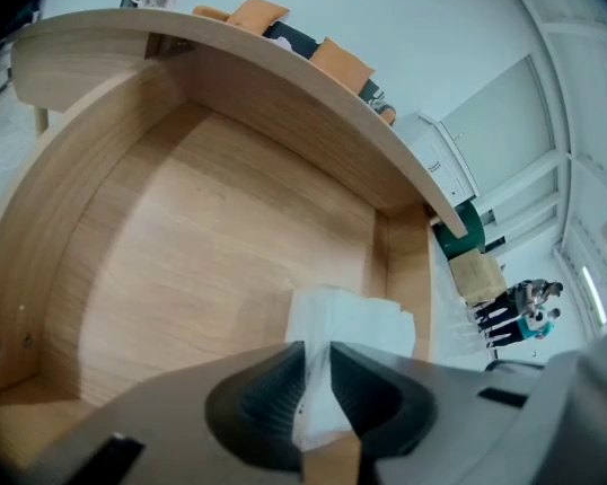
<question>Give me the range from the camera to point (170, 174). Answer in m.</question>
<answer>0.127 m</answer>
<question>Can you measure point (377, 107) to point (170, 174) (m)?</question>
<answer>1.466 m</answer>
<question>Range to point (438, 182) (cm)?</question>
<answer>138.3 cm</answer>
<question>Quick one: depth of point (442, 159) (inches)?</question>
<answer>47.6 in</answer>
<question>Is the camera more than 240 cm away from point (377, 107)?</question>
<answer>no</answer>
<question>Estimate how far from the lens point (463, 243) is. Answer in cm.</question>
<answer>172.1 cm</answer>
